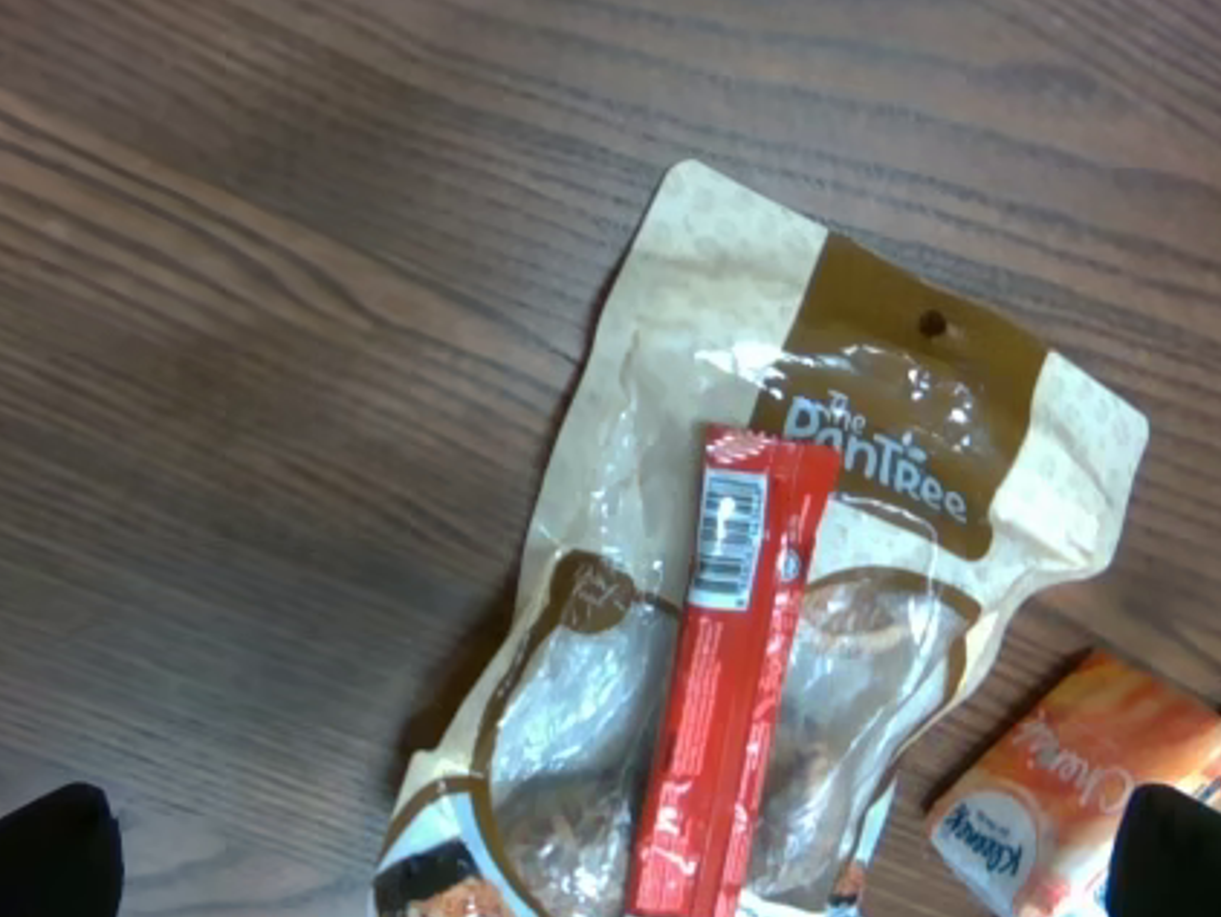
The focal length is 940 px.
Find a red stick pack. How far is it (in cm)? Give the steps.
Location: (765, 487)
Edge pixels: (664, 724), (770, 742)
Apparent span = √((770 − 664)² + (742 − 724)²) = 108 px
Physical span ≈ 2.7 cm
Depth = focal length × physical span ÷ apparent span = 940 × 2.7 ÷ 108 = 23.5 cm
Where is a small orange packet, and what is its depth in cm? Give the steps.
Location: (1121, 733)
Edge pixels: (985, 898), (1194, 698)
Apparent span = √((1194 − 985)² + (898 − 698)²) = 289 px
Physical span ≈ 7.5 cm
Depth = focal length × physical span ÷ apparent span = 940 × 7.5 ÷ 289 = 24.4 cm
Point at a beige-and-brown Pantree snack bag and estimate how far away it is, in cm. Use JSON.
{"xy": [773, 334], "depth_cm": 23.0}
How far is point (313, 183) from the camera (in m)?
0.225
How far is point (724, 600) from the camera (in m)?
0.223
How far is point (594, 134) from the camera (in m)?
0.231
